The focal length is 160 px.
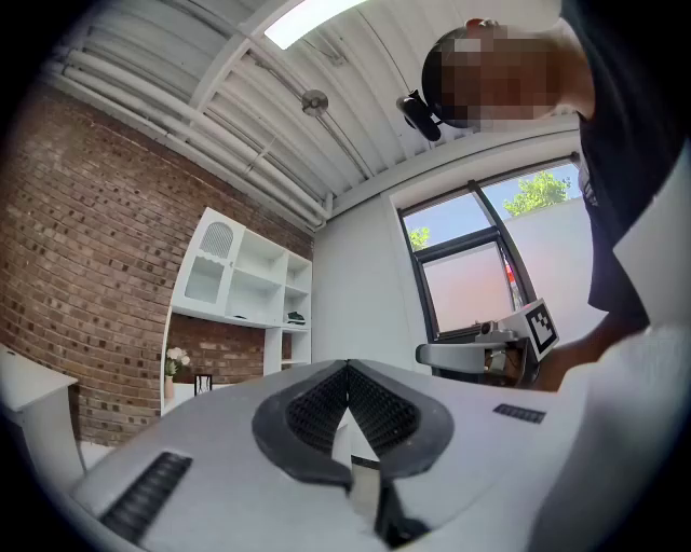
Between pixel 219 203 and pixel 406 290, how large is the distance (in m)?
1.891

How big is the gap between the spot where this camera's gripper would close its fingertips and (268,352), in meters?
1.321

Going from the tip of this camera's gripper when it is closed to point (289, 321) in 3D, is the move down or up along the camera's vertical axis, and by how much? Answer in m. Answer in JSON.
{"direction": "down", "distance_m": 0.322}

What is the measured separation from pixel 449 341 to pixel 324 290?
1.377 meters

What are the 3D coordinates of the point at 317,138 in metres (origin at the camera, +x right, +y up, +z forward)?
(-0.292, 1.437, 1.401)

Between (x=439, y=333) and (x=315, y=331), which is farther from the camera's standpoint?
(x=315, y=331)

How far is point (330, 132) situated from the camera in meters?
1.359

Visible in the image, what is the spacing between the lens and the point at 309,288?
1.535m

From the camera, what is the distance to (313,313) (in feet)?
5.922

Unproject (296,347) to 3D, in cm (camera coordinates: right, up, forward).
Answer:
(-44.5, -65.3, 136.1)

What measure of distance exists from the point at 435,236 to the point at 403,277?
0.734 metres

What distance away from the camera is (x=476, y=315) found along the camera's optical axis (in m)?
1.254

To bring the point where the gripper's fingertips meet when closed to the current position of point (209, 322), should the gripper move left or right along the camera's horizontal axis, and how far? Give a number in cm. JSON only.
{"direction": "left", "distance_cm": 100.0}

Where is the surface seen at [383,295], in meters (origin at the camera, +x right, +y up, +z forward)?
(0.343, -0.188, 1.446)

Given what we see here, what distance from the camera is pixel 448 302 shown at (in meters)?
1.425

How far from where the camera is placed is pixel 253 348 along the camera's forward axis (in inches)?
46.79

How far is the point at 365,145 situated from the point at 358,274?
1450 mm

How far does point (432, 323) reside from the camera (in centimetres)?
134.1

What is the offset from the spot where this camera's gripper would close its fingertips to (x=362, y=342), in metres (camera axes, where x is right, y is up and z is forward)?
(0.137, -0.546, 1.277)

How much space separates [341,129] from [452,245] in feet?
5.403

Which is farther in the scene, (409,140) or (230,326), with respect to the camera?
(409,140)

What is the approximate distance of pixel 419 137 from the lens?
1.384 metres

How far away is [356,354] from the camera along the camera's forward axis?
53.90 inches

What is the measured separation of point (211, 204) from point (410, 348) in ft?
6.912

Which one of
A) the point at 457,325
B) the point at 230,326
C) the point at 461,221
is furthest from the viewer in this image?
the point at 461,221

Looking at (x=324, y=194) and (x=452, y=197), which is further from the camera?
(x=324, y=194)

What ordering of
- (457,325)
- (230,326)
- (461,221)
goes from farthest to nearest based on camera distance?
(461,221), (457,325), (230,326)
